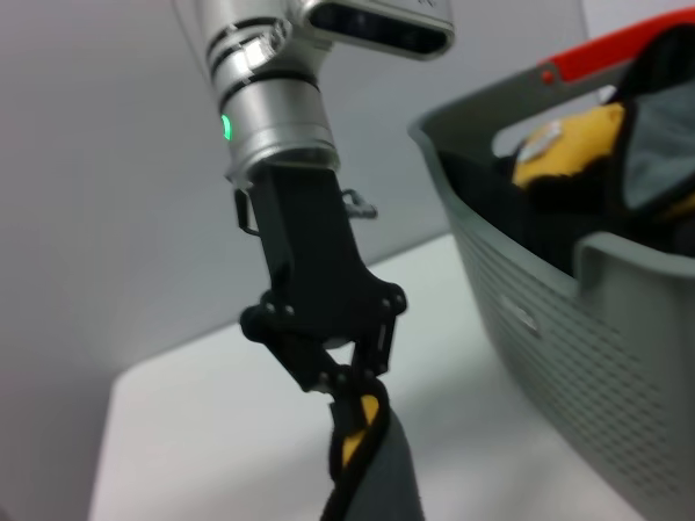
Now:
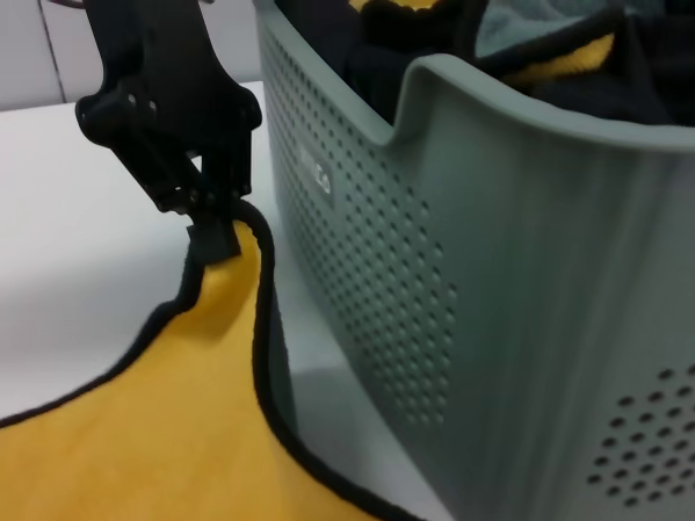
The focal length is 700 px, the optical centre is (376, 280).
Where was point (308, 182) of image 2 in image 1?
[514, 322]
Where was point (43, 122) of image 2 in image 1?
hidden
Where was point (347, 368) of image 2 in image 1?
[583, 467]
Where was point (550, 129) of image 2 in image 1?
[689, 276]
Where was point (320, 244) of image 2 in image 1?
[536, 367]
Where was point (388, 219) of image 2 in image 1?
[588, 344]
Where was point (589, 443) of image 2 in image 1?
out of view
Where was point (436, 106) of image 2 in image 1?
[605, 266]
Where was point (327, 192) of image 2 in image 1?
[533, 328]
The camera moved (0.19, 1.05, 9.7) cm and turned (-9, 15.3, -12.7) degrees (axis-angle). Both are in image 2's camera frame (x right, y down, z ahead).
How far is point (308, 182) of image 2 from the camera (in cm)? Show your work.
In image 1: (514, 322)
Lens distortion: small
With the camera's turn undone = (514, 322) rotated by (9, -15.3, 12.7) degrees = (326, 221)
Parallax in y = 221 - 182 = 39 px
Pixels from centre = 221 - 280 = -59 px
Depth = (focal length × move down - pixels from centre × move ahead) / parallax = (700 × 1.05 - (-59) × 9.7) / 39 = (735 - (-572.3)) / 39 = 1307.3 / 39 = 33.5 cm
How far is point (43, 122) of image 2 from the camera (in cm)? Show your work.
In image 1: hidden, so can't triangulate
Estimated depth ≈ 59.9 cm
